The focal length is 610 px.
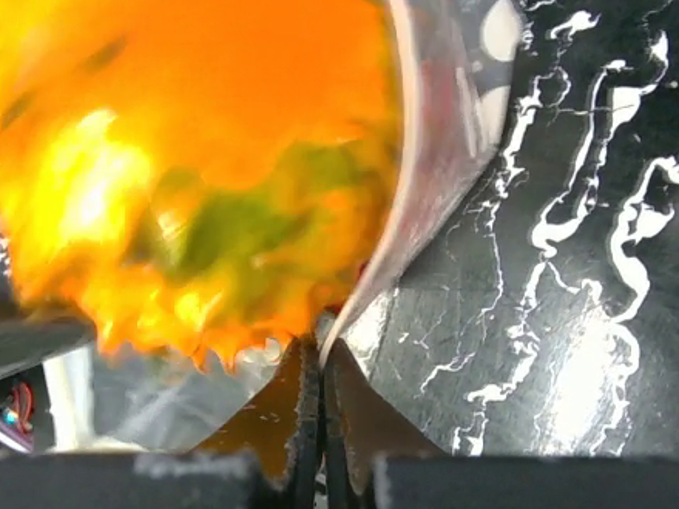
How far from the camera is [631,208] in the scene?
1.033 ft

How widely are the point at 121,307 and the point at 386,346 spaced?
287 mm

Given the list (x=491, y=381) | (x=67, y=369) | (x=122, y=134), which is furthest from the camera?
(x=67, y=369)

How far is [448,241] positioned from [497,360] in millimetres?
76

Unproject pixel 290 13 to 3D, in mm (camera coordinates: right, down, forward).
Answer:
(-9, -43, 107)

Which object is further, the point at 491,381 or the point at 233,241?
the point at 491,381

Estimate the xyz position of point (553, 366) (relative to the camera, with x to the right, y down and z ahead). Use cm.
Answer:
(12.1, 6.4, 34.3)

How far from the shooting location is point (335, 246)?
11.3 cm

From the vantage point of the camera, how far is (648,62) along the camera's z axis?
303mm

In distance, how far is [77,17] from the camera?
0.337 ft

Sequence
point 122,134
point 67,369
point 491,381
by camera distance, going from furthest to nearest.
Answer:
point 67,369
point 491,381
point 122,134

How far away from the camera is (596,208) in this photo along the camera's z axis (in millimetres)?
323

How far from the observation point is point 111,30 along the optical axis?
0.10m

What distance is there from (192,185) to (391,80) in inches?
1.64

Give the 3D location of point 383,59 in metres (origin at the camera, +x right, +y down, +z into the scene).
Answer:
(0.008, -0.036, 0.112)

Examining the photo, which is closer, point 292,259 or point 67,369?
point 292,259

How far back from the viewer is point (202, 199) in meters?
0.10

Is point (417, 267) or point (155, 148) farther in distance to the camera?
point (417, 267)

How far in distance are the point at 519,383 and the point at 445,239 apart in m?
0.09

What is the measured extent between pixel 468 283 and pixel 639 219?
0.10 m

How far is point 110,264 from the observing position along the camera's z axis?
0.10 metres

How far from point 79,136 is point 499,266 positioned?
0.930ft

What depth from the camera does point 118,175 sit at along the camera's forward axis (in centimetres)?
9.9
